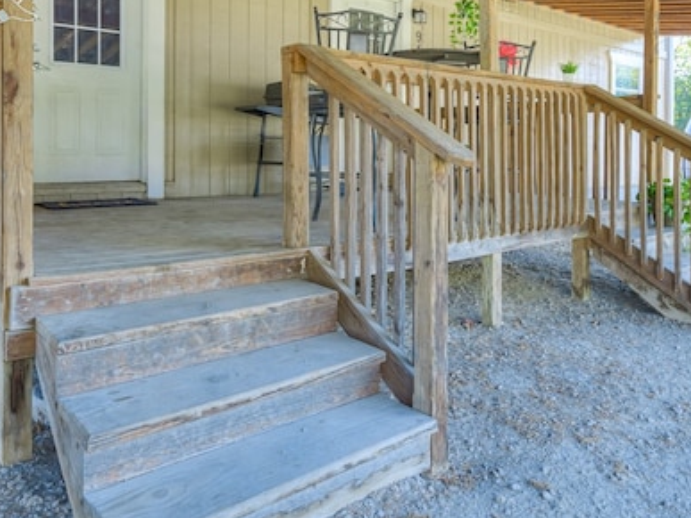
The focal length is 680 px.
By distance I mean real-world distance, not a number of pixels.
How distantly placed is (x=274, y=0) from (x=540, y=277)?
3143 mm

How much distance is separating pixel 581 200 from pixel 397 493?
2622 mm

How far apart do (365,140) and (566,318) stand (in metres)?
2.23

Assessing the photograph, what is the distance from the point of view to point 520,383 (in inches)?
122

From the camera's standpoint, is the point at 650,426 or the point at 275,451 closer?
the point at 275,451

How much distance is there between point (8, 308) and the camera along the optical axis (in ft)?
6.92

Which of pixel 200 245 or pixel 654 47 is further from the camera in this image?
pixel 654 47

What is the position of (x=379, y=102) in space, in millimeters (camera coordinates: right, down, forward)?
(117, -542, 2304)

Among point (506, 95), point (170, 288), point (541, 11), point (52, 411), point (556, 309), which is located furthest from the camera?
point (541, 11)

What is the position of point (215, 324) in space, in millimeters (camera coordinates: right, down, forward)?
(-437, 213, 2293)

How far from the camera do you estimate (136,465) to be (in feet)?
6.08

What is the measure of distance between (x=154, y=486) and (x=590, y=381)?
210 centimetres

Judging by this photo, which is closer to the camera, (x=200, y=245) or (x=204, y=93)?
(x=200, y=245)

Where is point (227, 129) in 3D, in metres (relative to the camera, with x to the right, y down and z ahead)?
(-0.96, -1.06, 5.42)

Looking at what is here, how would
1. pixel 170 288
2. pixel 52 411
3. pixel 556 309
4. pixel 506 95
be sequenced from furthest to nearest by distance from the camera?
pixel 556 309, pixel 506 95, pixel 170 288, pixel 52 411

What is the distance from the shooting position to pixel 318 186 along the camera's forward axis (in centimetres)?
365

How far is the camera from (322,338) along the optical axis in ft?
8.35

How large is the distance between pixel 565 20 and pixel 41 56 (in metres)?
7.11

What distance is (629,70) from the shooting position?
416 inches

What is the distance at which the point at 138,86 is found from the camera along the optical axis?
4.86 meters

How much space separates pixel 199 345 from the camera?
2.26m

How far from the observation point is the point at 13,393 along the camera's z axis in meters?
2.23

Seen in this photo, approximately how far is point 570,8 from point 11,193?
8390 millimetres
